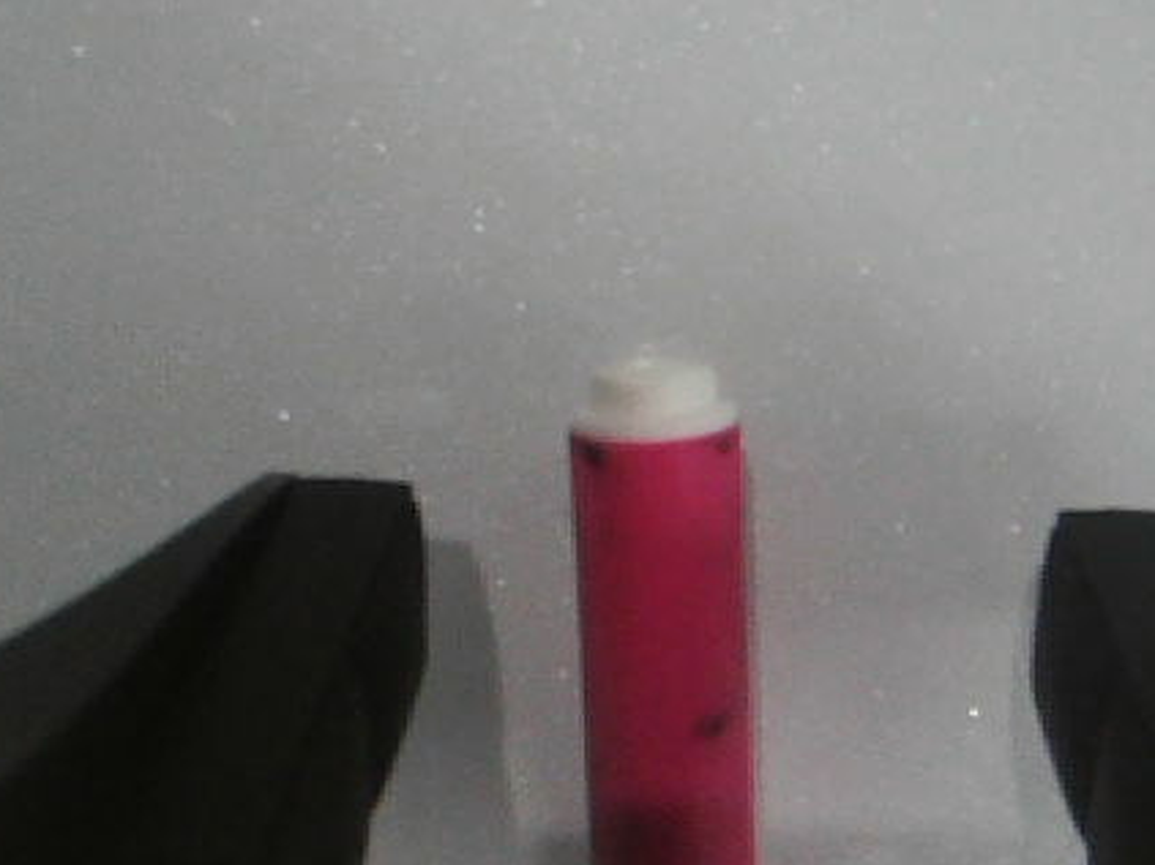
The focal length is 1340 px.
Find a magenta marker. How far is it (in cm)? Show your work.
Pixel: (653, 440)
Endpoints: (586, 682), (750, 675)
Apparent size = sqrt((750 - 586)^2 + (682 - 675)^2) = 164 px
Physical size: about 1.5 cm
Depth = focal length * physical size / apparent size = 1340 * 1.5 / 164 = 12.3 cm
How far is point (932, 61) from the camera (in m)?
0.133
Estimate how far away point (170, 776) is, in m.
0.078
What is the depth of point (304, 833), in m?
0.081
